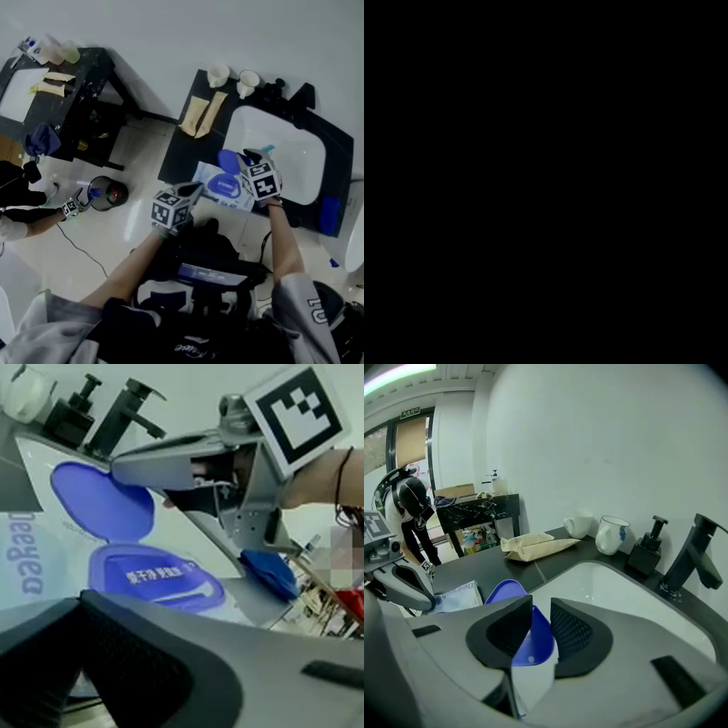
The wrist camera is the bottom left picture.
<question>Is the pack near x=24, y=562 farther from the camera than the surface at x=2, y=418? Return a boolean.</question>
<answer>false</answer>
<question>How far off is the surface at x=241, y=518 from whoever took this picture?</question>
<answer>From the lens, the surface at x=241, y=518 is about 228 mm away.</answer>
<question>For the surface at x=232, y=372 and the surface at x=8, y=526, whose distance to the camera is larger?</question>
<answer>For the surface at x=232, y=372 versus the surface at x=8, y=526, the deeper object is the surface at x=232, y=372.</answer>
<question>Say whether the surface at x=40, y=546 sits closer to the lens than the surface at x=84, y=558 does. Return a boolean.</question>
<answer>true</answer>
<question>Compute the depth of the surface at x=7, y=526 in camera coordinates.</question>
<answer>From the lens, the surface at x=7, y=526 is about 112 mm away.</answer>
